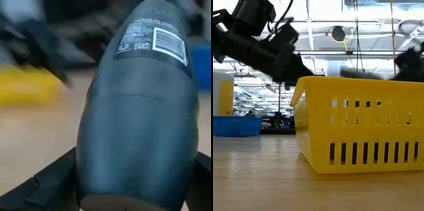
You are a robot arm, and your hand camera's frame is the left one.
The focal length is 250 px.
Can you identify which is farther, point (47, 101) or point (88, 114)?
point (47, 101)

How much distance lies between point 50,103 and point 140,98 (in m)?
0.417

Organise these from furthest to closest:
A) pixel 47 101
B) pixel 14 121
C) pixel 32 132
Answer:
pixel 47 101, pixel 14 121, pixel 32 132

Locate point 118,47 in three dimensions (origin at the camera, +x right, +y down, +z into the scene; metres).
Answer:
(0.005, -0.024, 0.103)

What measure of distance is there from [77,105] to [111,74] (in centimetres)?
37.1

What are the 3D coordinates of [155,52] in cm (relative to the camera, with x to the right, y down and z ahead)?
(2.0, -2.0, 9.6)

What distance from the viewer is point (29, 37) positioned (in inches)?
9.30

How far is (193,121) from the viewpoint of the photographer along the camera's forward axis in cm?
8.7

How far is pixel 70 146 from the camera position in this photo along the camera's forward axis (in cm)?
33.4

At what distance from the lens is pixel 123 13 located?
9.51 inches

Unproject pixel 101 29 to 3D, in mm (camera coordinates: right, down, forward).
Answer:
(-4, -80, 259)

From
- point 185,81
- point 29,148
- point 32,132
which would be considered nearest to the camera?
point 185,81

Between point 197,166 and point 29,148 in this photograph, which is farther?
point 29,148

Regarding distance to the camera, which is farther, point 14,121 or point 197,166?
point 14,121

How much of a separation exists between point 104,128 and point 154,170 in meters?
0.020

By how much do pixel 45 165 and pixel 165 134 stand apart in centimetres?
25.4

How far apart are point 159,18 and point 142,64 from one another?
0.122 ft

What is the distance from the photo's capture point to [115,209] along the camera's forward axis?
7.6cm

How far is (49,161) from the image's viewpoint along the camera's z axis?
30.8 centimetres

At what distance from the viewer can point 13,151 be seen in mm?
342

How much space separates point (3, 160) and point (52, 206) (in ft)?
0.964

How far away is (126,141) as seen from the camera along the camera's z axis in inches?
2.92

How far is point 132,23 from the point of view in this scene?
0.115 metres
